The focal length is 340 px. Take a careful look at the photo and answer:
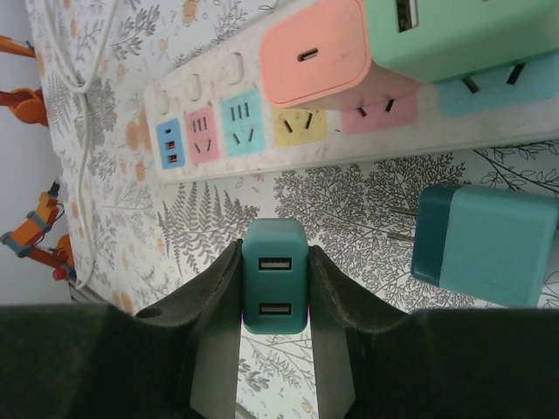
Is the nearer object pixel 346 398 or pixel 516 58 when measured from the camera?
pixel 346 398

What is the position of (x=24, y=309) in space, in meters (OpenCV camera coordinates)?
(-0.026, 0.010, 0.035)

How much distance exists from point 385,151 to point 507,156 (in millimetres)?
48

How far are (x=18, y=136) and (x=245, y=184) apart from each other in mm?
584

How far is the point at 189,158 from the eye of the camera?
9.44 inches

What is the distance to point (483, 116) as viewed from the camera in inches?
4.44

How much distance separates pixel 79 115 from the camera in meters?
0.466

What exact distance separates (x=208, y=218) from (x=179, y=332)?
251 millimetres

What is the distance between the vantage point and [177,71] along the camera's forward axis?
23.0 cm

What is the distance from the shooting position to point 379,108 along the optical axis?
0.138 m

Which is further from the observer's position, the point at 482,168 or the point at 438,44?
the point at 482,168

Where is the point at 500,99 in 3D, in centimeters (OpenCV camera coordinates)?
(7.0, -3.5, 10.9)

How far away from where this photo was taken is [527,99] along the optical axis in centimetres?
10.4

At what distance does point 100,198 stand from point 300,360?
36.2cm

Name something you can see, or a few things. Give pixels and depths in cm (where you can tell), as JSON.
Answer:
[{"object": "white cable", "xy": [87, 87]}, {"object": "pink plug", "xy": [314, 57], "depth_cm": 10.5}, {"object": "white socket strip", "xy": [367, 135], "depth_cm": 14.3}, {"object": "teal plug", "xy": [275, 262], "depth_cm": 13.0}, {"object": "green plug", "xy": [454, 35], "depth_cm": 7.5}]

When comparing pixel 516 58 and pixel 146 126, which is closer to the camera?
pixel 516 58

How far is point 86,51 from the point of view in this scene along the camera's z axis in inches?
16.09

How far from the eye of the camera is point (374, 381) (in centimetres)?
5.1
